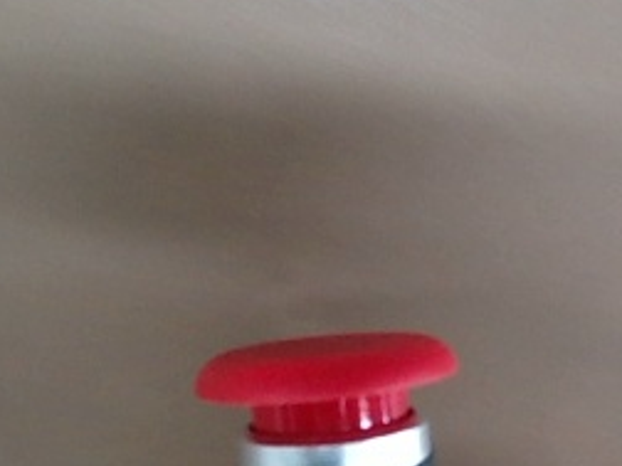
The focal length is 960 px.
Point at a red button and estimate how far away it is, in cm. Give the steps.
Position in the image: (334, 388)
Endpoints: (204, 399), (442, 379)
Size in pixels = sqrt((442 - 204)^2 + (399 - 379)^2) = 239 px
Actual size ≈ 3.5 cm
Depth = focal length * actual size / size in pixels = 960 * 3.5 / 239 = 14.1 cm
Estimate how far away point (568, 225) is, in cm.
23.6
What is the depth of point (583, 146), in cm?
23.0
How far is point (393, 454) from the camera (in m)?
0.137
